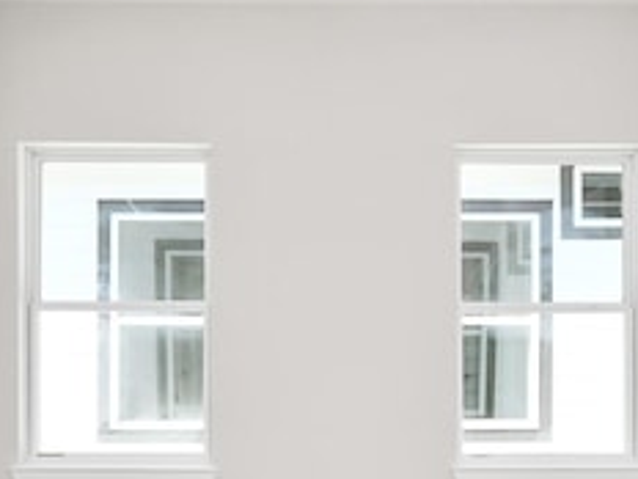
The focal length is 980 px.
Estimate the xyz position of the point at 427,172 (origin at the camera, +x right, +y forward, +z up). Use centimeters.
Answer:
(49, 440, 29)

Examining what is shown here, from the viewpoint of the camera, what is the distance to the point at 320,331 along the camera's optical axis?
4.33 m

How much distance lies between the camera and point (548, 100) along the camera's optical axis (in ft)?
14.6

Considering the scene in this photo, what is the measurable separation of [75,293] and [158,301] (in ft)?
1.27

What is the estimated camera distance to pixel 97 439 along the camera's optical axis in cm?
440

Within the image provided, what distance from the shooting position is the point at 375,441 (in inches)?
169

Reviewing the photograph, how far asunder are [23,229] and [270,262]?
3.71 ft

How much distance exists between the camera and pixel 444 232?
438 cm

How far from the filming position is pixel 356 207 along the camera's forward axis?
4386 mm

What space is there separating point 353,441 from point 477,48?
1.84 meters

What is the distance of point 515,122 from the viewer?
14.6 ft

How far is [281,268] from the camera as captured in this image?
4.36 metres

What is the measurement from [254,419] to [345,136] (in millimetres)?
1325

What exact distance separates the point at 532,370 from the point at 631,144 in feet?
3.64

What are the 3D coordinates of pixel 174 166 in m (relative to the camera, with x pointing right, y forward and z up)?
(-0.66, 4.53, 0.32)

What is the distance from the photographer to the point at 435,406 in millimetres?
4296

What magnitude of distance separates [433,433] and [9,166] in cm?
223

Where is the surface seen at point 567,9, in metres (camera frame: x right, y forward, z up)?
(1.12, 4.48, 1.02)
